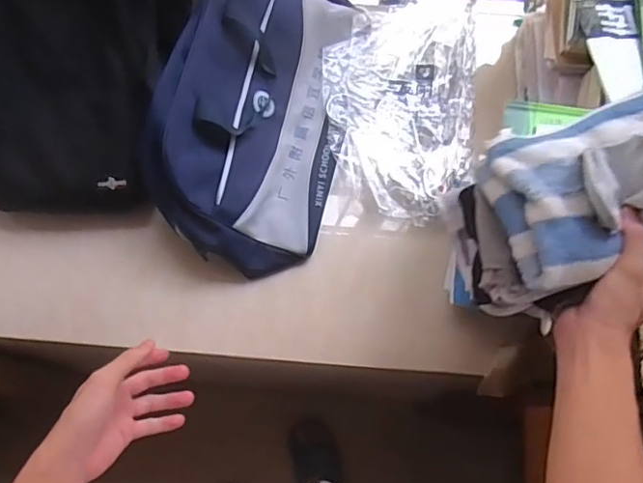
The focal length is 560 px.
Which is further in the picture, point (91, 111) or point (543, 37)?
point (543, 37)

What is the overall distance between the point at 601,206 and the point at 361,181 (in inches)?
18.58

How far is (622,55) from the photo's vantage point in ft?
2.693

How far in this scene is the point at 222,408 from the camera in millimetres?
1351

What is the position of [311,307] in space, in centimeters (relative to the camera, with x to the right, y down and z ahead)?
(-2.0, 11.2, 92.3)

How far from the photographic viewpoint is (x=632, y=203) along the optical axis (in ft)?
1.753

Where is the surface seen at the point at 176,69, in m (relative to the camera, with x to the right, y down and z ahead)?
(-0.215, -0.249, 0.823)

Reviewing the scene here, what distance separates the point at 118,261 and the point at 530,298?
640mm

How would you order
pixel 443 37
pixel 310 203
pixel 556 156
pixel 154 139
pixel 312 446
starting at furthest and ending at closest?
pixel 312 446, pixel 443 37, pixel 310 203, pixel 154 139, pixel 556 156

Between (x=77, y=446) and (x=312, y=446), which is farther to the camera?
(x=312, y=446)

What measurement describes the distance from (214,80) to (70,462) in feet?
2.015

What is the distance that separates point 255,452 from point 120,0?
3.389ft

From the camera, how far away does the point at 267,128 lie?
0.928 metres

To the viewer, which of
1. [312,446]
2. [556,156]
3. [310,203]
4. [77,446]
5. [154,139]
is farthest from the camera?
[312,446]

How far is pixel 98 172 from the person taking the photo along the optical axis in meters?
0.845

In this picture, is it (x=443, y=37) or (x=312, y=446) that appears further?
(x=312, y=446)

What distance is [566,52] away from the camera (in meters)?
0.935

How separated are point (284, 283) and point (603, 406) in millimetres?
533

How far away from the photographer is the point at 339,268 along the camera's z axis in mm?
936

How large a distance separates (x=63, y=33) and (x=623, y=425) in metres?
0.793

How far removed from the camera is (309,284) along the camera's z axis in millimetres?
922

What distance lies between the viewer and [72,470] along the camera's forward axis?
43.9 cm

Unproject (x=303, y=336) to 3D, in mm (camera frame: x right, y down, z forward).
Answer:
(-32, 159, 913)
